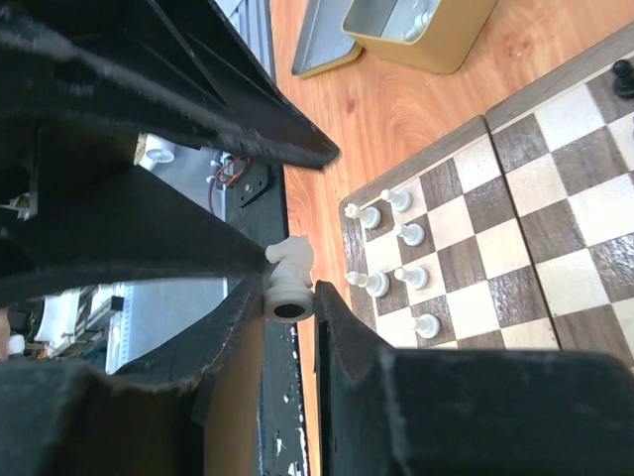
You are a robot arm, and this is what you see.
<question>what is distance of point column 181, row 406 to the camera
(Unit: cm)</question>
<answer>Close to 5.1 cm.</answer>
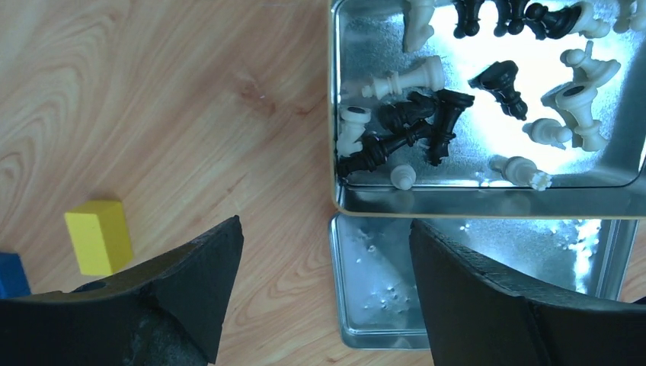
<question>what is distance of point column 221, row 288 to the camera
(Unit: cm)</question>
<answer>Close to 11.7 cm.</answer>
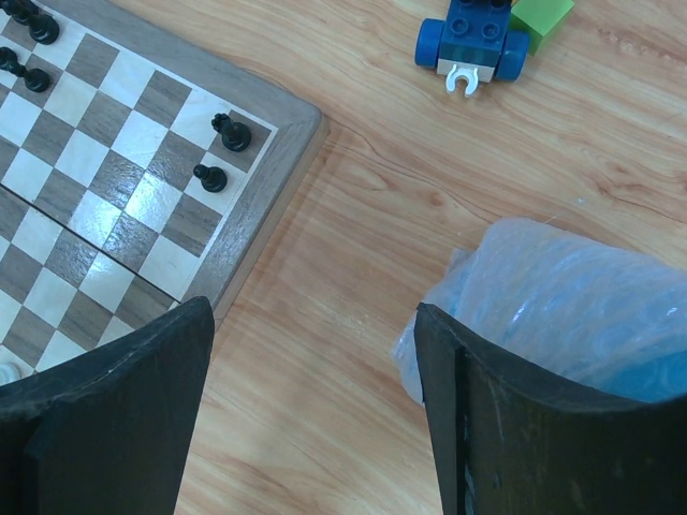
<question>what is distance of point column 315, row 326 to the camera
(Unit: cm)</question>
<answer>Close to 28.9 cm.</answer>
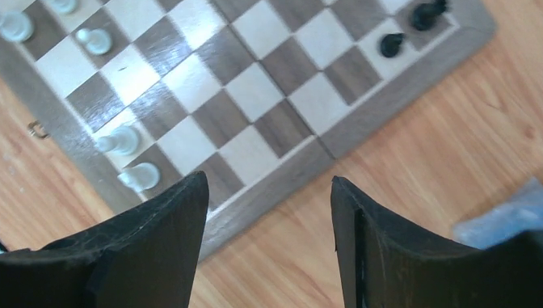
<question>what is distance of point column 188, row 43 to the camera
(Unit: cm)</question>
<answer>Close to 22.9 cm.</answer>
